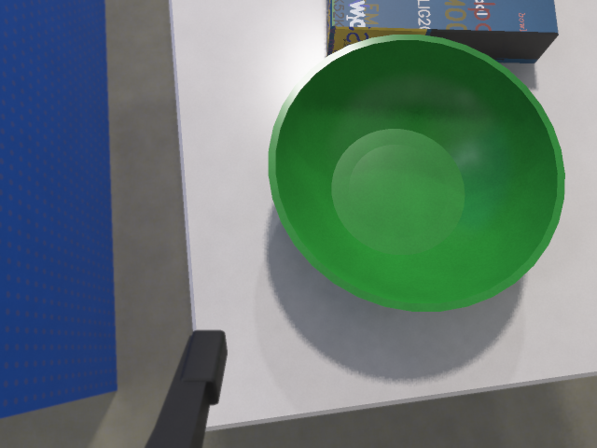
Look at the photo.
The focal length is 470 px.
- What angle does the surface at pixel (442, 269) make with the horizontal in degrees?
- 45°
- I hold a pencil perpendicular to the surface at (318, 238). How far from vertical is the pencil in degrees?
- 53°
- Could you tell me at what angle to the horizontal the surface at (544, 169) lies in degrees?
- 73°
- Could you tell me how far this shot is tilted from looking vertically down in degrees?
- 15°
